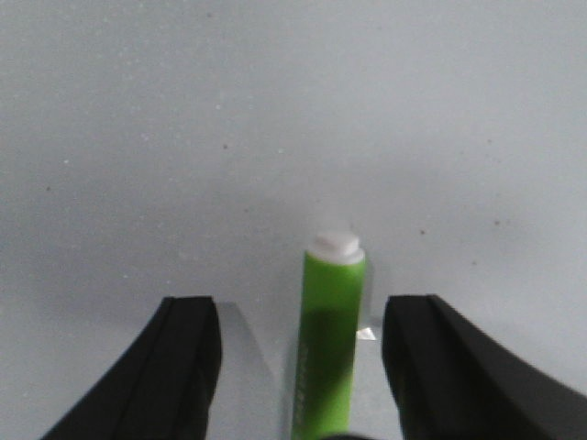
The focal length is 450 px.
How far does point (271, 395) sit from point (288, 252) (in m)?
0.044

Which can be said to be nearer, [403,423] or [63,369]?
[403,423]

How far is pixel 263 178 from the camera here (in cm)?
12.1

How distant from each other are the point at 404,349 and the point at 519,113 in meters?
0.069

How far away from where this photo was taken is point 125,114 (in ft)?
0.388

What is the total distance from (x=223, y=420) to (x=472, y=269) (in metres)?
0.084

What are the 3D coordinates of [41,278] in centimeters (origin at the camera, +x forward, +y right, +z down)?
(12.6, -6.9, 1.9)

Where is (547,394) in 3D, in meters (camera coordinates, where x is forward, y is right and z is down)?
(0.072, 0.040, 0.029)

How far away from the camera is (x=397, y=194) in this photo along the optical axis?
0.122 metres

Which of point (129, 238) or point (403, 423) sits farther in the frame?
point (129, 238)

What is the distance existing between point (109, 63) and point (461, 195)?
0.098 meters

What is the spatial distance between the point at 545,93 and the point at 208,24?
88mm

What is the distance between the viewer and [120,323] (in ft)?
0.423

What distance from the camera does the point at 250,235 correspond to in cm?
12.4

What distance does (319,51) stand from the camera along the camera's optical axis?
11.6 centimetres

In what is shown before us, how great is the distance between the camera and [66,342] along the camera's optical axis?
130mm

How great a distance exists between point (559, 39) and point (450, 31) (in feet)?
0.091

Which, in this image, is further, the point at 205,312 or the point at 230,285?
the point at 230,285

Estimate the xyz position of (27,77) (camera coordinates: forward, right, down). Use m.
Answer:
(0.117, -0.067, -0.034)

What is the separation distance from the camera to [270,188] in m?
0.122

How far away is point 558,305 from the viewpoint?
0.128 meters
